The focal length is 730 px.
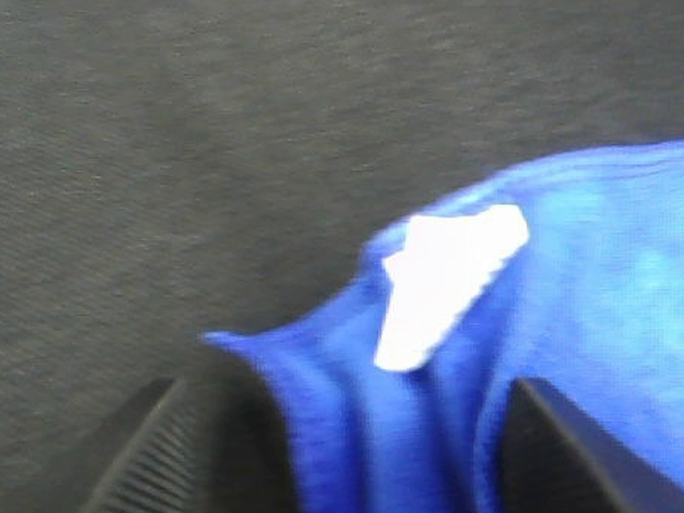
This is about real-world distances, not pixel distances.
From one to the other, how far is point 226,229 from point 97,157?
0.047 m

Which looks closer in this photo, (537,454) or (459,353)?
(537,454)

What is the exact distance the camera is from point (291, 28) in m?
0.218

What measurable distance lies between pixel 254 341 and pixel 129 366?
0.029m

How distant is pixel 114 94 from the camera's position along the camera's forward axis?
0.703ft

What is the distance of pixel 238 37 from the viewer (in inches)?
8.63

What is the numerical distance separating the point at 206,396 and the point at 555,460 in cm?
8.5

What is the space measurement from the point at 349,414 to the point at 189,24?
0.458ft

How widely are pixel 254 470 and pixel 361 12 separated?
0.447 ft

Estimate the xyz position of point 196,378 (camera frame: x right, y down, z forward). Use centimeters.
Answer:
(-3.2, 2.7, 16.3)

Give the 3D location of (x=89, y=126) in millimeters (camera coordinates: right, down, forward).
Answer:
(-72, -37, 209)

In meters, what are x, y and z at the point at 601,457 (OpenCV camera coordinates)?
(0.032, 0.025, 0.092)

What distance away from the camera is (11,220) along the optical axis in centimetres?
19.5

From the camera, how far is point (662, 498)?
8.3 centimetres

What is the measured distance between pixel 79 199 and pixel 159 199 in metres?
0.022

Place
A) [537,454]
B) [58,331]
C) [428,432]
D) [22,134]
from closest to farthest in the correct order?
[537,454] < [428,432] < [58,331] < [22,134]

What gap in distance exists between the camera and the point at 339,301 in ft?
0.545

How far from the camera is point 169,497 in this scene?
0.109m

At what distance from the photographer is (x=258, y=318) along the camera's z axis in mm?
169

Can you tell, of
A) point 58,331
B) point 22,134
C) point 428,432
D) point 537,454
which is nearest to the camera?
point 537,454

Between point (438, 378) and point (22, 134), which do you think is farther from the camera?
point (22, 134)

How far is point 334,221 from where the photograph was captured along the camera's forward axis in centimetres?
18.0

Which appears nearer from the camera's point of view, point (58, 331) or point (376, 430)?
point (376, 430)
